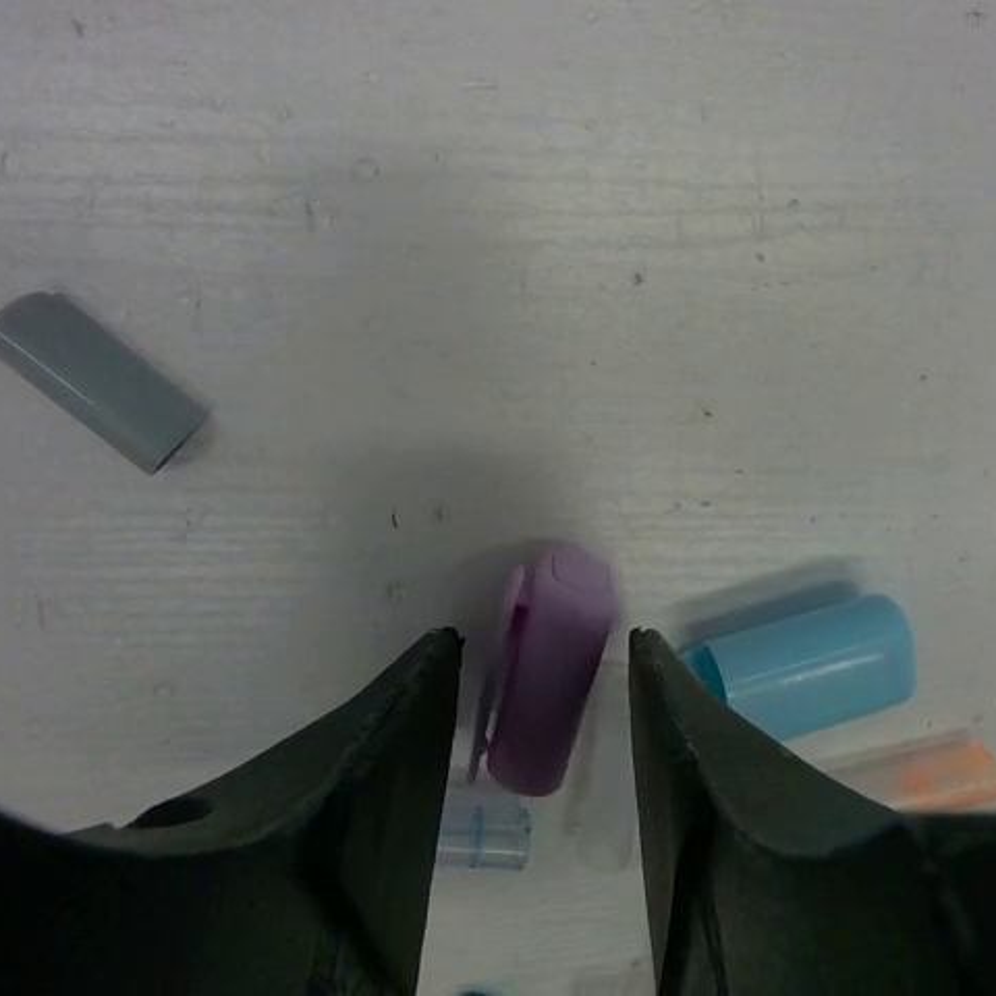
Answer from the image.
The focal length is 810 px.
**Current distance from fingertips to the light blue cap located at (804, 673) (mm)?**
48

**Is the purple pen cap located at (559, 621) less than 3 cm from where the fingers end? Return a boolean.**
True

